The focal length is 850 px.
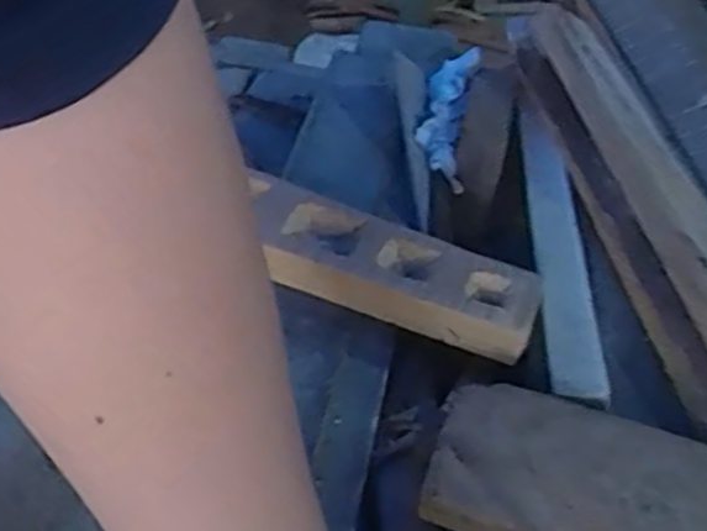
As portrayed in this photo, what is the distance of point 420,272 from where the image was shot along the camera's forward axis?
1.570 ft

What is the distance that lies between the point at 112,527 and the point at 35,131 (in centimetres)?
11.1

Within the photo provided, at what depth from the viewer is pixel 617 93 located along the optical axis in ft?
2.01

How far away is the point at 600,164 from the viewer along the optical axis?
58.0 cm

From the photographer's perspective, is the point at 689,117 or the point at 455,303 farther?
the point at 689,117

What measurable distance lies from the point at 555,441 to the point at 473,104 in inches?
12.17

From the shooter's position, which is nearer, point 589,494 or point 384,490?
point 589,494

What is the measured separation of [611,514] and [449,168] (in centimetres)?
29.2

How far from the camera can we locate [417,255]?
1.603 feet

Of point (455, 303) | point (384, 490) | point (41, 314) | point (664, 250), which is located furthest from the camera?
point (664, 250)

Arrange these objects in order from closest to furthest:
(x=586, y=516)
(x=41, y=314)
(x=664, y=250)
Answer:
1. (x=41, y=314)
2. (x=586, y=516)
3. (x=664, y=250)

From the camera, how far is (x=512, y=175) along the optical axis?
594 millimetres

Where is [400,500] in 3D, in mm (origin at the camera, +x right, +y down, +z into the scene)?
(22, 113, 411)

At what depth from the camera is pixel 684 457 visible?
0.39 metres

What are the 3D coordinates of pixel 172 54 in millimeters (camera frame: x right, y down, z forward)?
(-39, -46, 183)

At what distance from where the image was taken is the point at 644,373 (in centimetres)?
47.5

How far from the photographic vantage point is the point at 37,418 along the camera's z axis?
0.713 feet

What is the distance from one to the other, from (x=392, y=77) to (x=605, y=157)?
167 millimetres

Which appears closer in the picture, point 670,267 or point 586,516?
point 586,516

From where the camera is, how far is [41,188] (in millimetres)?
199

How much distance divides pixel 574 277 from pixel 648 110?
0.644 ft

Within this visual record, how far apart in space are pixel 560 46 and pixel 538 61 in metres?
0.02

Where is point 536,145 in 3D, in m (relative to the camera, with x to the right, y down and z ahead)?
(0.130, -0.085, 0.612)
